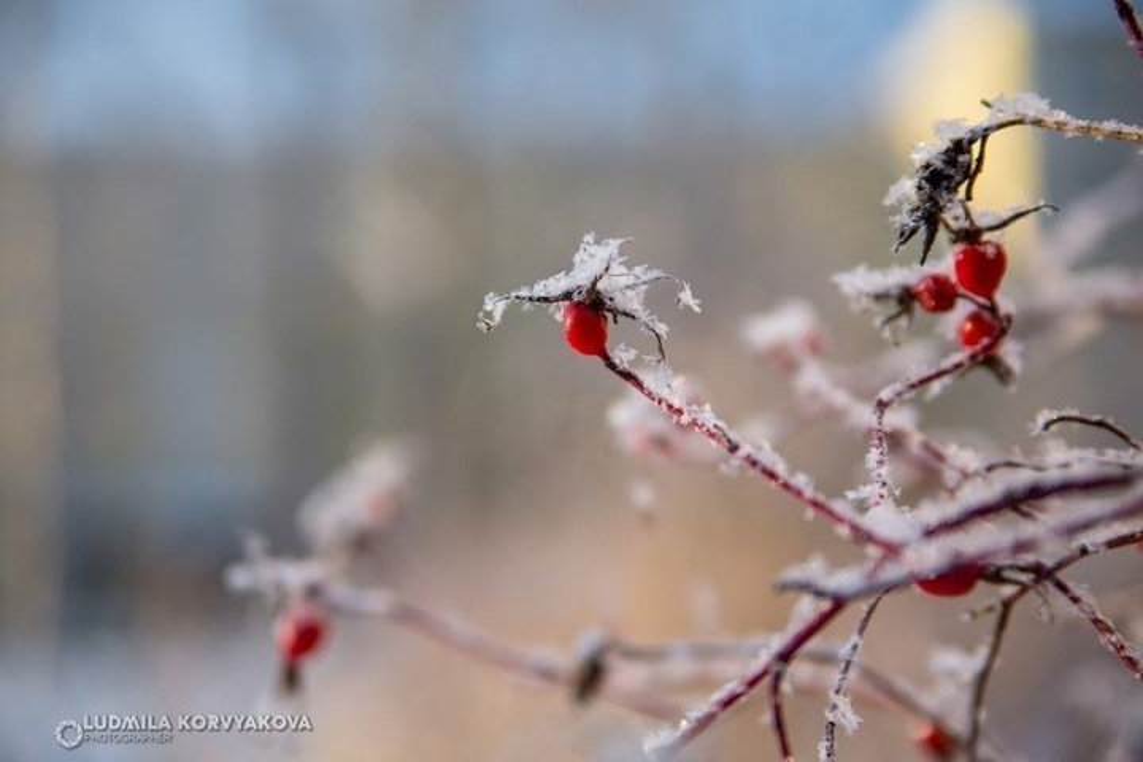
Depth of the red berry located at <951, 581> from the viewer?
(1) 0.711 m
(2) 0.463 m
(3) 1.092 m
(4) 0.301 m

4

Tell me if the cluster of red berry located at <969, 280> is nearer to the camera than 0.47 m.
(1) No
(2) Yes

2

